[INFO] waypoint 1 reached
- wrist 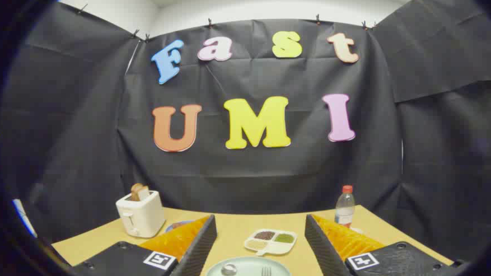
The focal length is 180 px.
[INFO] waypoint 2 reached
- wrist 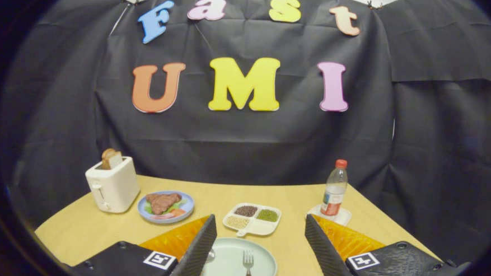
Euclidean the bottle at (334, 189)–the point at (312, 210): 145 millimeters
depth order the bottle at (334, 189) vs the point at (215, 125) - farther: the point at (215, 125)
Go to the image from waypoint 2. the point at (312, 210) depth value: 526 millimeters
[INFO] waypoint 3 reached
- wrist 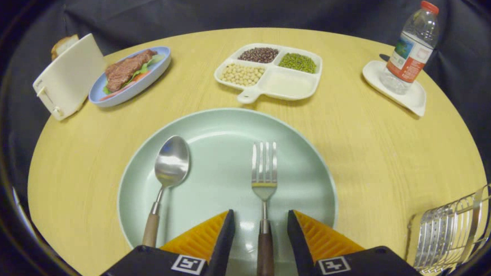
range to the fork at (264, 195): 155 millimeters
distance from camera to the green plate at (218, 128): 203 millimeters
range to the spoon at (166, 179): 167 millimeters
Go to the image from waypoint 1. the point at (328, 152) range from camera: 915 millimeters
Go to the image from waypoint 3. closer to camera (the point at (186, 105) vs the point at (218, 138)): the point at (218, 138)
